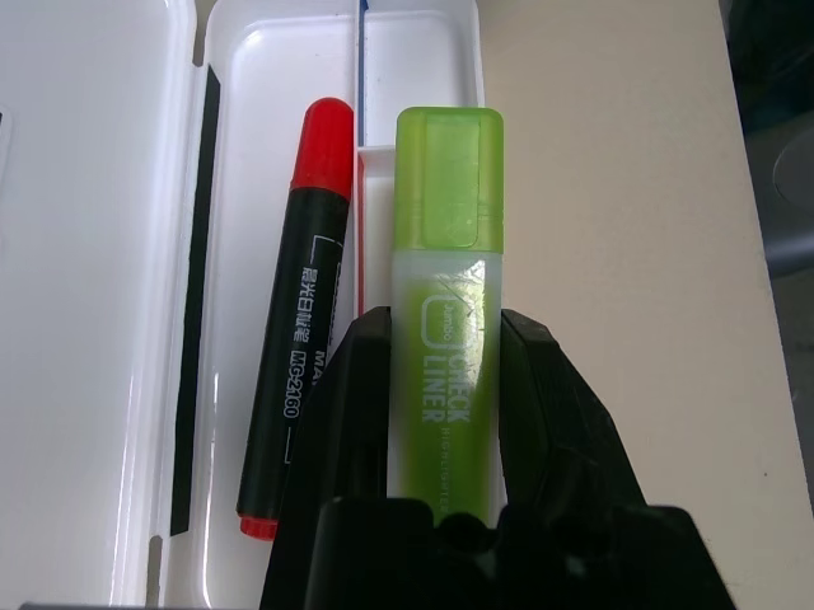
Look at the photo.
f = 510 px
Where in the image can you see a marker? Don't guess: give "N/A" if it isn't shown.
(299, 369)
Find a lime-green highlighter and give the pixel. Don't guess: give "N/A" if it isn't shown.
(445, 292)
